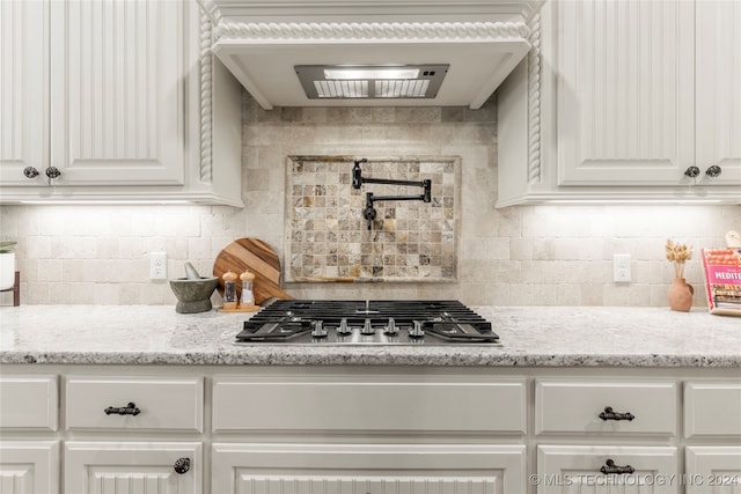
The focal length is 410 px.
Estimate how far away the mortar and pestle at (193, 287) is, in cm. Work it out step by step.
Endpoints: (189, 261), (189, 313)
Physical size ≈ 20.9 cm
Size in pixels = 313 − 261 = 52 px
Distance = focal length × physical size / size in pixels = 410 × 20.9 / 52 = 164.8 cm
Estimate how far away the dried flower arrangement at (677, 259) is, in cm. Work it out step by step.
Endpoints: (678, 241), (678, 278)
Physical size ≈ 15.4 cm
Size in pixels = 278 − 241 = 37 px
Distance = focal length × physical size / size in pixels = 410 × 15.4 / 37 = 170.6 cm
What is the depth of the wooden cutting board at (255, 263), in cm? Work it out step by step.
Endpoints: (212, 272), (281, 272)
Physical size ≈ 30.7 cm
Size in pixels = 281 − 212 = 69 px
Distance = focal length × physical size / size in pixels = 410 × 30.7 / 69 = 182.4 cm
